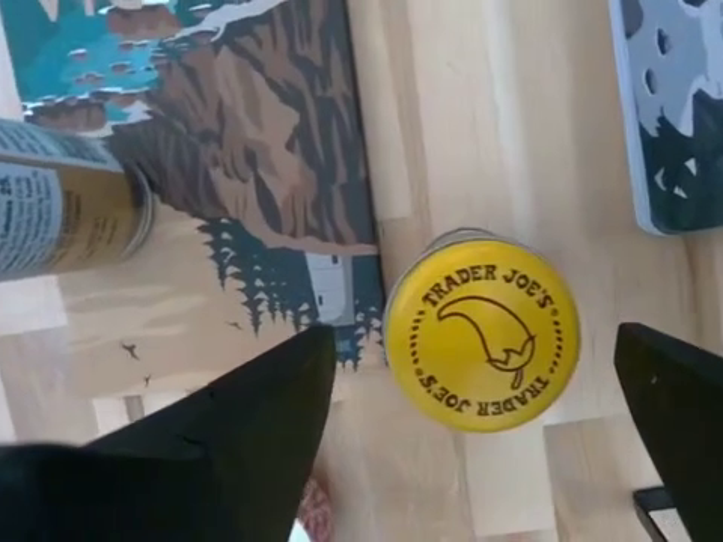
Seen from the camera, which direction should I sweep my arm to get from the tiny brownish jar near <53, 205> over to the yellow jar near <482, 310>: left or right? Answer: right
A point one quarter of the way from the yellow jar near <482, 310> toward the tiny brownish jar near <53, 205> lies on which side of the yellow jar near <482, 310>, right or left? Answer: left
